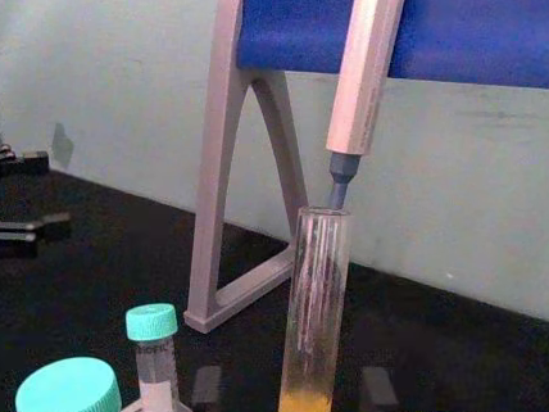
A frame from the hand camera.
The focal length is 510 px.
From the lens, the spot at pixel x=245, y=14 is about 36 cm away.
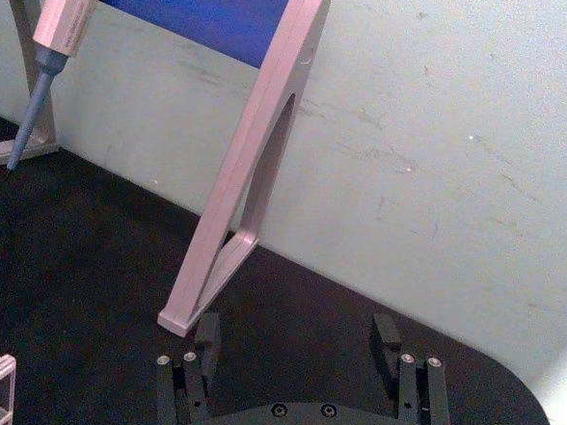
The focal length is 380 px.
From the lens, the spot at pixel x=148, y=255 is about 36 cm away.
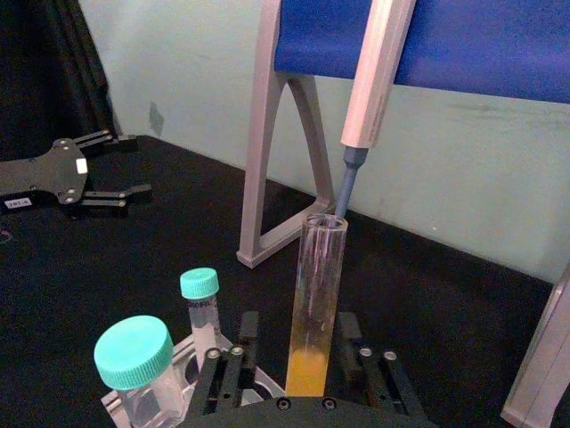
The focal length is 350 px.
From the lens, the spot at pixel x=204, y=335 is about 21 cm away.
